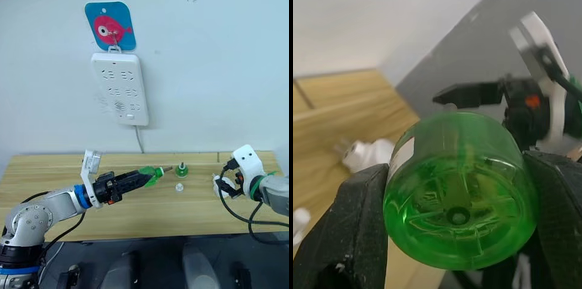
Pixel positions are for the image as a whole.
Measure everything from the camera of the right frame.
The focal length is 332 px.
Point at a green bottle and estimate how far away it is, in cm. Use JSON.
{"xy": [459, 191], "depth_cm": 9.2}
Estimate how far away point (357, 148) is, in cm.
35.5
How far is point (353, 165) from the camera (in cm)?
36.3
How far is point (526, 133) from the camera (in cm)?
28.9
